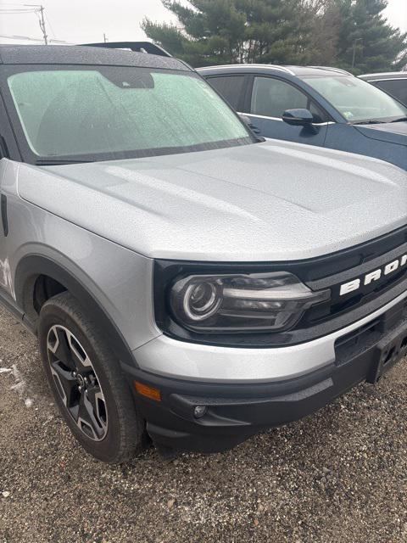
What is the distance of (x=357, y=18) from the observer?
3466 centimetres

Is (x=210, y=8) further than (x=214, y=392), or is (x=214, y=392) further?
(x=210, y=8)

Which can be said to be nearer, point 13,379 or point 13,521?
point 13,521

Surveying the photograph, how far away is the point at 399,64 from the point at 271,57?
17462 mm

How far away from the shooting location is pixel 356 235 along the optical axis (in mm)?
1620

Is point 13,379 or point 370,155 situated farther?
point 370,155

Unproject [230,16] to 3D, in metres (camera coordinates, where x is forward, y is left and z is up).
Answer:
(24.33, -1.49, 14.19)

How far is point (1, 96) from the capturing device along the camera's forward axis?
2178 mm

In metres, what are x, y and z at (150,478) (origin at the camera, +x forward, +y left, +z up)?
(2.01, 0.24, -0.95)

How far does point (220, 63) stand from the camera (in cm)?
2533

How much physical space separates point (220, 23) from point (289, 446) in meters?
27.5

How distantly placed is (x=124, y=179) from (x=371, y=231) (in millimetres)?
1056

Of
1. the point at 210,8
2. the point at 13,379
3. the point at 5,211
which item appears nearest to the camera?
the point at 5,211

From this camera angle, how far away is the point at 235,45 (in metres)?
25.7

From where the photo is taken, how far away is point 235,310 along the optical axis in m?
1.50

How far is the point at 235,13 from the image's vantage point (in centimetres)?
2417

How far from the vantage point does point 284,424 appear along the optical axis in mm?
1595

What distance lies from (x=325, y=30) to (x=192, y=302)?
119 feet

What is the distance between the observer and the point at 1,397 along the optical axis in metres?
2.56

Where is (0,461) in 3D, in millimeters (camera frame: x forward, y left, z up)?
(2121, 986, -920)

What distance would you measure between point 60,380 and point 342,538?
4.65 ft

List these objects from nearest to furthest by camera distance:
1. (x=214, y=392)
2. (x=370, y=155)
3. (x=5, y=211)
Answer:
(x=214, y=392) → (x=5, y=211) → (x=370, y=155)

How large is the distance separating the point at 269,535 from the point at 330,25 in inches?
1489
